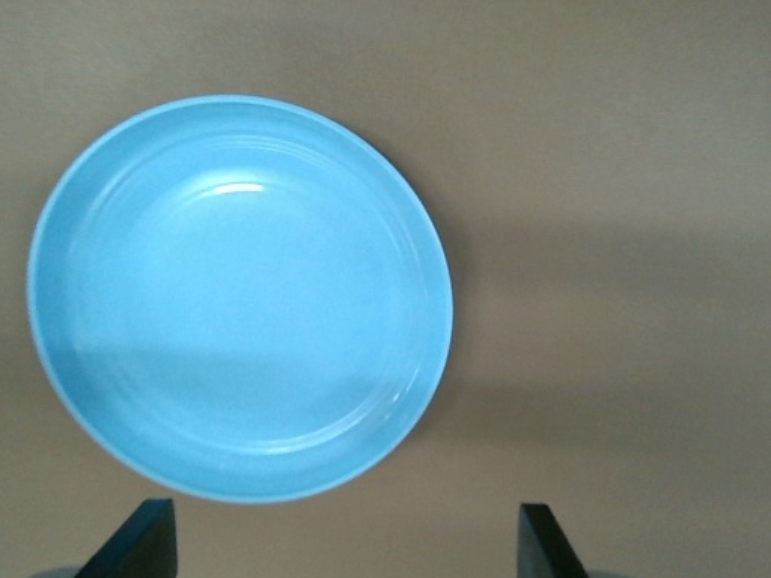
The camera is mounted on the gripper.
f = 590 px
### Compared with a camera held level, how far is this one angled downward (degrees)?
78 degrees

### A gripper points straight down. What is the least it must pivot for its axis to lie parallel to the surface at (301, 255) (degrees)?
89 degrees

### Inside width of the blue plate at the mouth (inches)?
7 inches

